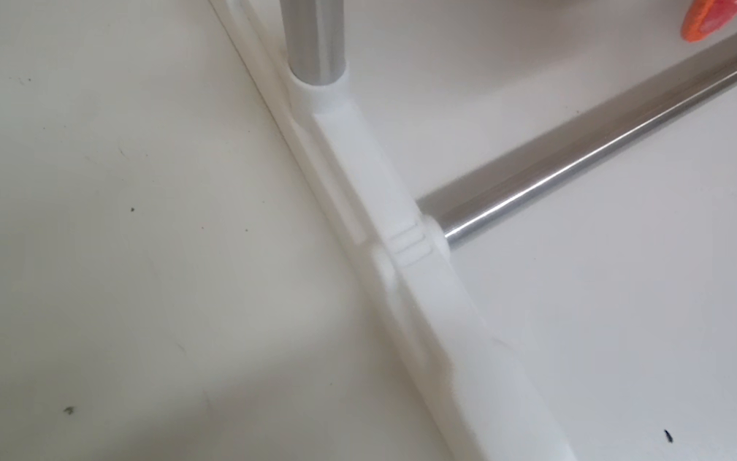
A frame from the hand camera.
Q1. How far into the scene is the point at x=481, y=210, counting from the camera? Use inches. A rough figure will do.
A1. 9 inches

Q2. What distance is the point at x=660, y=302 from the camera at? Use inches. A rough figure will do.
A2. 9 inches

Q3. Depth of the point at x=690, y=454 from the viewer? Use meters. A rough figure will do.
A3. 0.20 meters

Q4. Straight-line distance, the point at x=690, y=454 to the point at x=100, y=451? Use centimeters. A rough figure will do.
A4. 24 centimeters

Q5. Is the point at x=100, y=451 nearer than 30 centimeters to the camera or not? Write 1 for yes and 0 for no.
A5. 1

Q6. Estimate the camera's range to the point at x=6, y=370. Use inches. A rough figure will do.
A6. 8 inches

